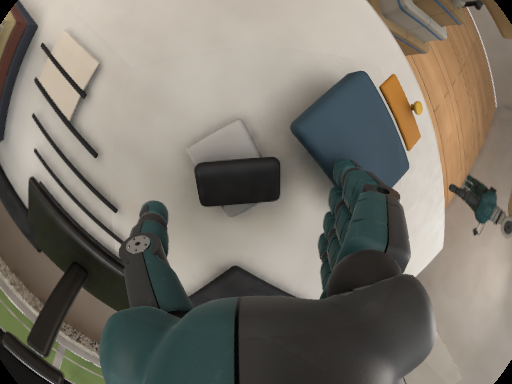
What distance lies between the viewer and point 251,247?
10.29 inches

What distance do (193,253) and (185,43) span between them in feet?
0.910

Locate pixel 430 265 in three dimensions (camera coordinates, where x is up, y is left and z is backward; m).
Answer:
(-0.792, -1.880, -1.234)

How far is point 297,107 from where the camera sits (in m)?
0.186

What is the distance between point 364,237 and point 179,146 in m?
0.196

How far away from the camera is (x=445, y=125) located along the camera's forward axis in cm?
95.7

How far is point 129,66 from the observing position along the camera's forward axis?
14.1 cm

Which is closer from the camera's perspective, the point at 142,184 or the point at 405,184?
the point at 142,184

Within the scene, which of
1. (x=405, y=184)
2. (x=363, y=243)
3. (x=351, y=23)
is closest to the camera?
(x=363, y=243)

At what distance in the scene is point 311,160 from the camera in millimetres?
214

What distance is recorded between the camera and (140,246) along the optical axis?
0.322ft

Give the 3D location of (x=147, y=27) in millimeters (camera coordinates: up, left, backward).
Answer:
(188, 124, -124)

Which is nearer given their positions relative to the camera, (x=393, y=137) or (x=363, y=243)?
(x=363, y=243)

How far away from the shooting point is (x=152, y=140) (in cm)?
18.4

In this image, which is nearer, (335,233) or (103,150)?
(335,233)

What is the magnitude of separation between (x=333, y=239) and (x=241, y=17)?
242mm

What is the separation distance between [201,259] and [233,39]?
0.296 meters

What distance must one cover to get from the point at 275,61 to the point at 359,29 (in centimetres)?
13.2

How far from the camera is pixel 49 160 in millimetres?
162

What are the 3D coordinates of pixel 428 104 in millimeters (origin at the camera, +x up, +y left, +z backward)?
(690, -1360, -877)

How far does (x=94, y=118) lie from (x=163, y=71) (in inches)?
4.42

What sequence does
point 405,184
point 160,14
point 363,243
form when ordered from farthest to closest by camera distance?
1. point 405,184
2. point 160,14
3. point 363,243

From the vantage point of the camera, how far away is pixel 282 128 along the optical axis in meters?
0.195
